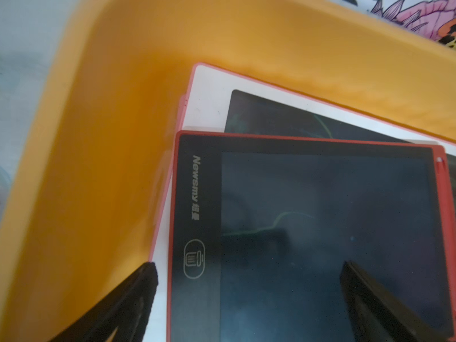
Query: Calculate the tool-frame translation, excluding approach, that aligns the gripper with the pink tablet at (208, 97).
1. right 2.9 cm, up 6.8 cm 2. left 2.9 cm, down 6.8 cm 3. right 2.9 cm, down 6.8 cm 4. left 2.9 cm, up 6.8 cm
Result: 4.
Query: Compared with the jaws, is the top tablet at (323, 237) on the left or the right?
1. right 2. left
Result: 1.
Query: How far ahead along the tool axis is the top tablet at (323, 237) from the TCP?
1. 2.1 cm 2. 4.1 cm 3. 0.5 cm 4. 1.0 cm
Result: 2.
Query: fingertips to the pink tablet at (208, 97), forward component along the approach axis only?
1. 3.7 cm 2. 7.6 cm
Result: 2.
